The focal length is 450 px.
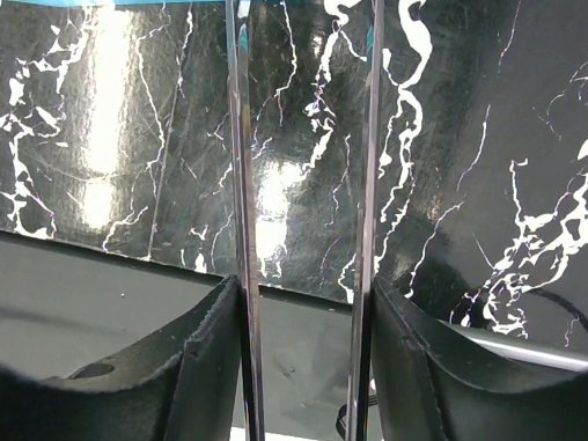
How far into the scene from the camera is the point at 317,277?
30.3cm

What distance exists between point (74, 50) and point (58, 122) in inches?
1.64

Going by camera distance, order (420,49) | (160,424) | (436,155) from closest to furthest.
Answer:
(160,424), (420,49), (436,155)

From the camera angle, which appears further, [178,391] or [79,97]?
[79,97]

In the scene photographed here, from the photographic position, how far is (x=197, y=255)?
0.970 ft

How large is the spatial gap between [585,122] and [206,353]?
0.897 ft

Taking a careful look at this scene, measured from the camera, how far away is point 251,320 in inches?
5.59

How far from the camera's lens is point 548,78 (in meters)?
0.257

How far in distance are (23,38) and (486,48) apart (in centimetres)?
25.2

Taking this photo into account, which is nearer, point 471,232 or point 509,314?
point 471,232

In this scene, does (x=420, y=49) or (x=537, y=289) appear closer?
(x=420, y=49)

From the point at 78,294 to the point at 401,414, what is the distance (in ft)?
0.870

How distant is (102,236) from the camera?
29.0 cm

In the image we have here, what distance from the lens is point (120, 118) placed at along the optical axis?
0.862 ft

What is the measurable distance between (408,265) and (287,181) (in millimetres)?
99

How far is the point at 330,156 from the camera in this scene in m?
0.273

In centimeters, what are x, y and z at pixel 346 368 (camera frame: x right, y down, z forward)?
(3.8, 10.8, 32.7)

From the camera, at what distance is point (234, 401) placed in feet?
0.414

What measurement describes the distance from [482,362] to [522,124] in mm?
231

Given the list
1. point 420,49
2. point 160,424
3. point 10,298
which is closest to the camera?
point 160,424

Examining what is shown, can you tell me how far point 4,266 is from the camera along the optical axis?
29.4cm

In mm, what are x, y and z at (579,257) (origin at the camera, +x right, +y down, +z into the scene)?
(195, 25, 300)

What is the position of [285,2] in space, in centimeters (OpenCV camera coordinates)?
(-0.5, -11.5, 24.1)
